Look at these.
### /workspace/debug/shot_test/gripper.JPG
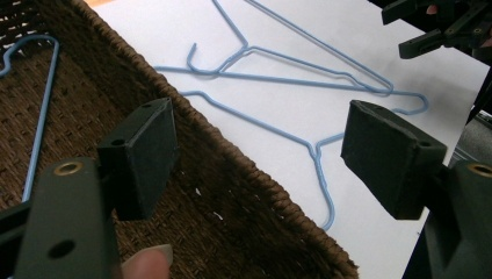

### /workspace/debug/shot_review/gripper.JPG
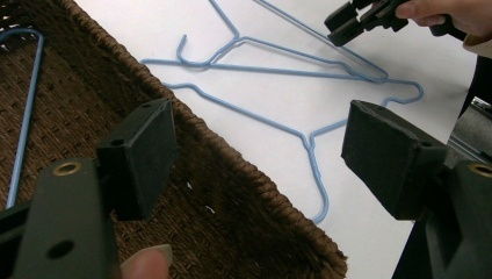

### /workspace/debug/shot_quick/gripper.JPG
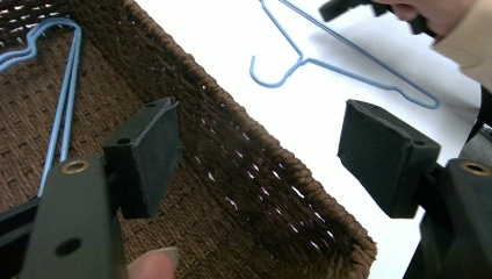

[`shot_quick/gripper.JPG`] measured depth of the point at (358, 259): 0.112 m
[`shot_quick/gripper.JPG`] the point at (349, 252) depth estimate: 0.119 m
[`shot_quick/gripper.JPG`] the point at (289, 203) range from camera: 0.147 m
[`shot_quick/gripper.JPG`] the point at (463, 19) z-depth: 0.305 m
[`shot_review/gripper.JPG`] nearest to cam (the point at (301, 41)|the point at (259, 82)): The point at (259, 82)
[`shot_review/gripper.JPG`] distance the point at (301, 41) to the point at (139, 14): 0.236 m
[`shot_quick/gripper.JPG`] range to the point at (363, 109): 0.100 m
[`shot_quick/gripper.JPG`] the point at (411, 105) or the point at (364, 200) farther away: The point at (411, 105)
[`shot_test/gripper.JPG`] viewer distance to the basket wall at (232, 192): 0.161 m
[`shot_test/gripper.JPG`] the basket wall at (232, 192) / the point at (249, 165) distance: 0.038 m
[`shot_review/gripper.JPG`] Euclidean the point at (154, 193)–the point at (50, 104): 0.240 m
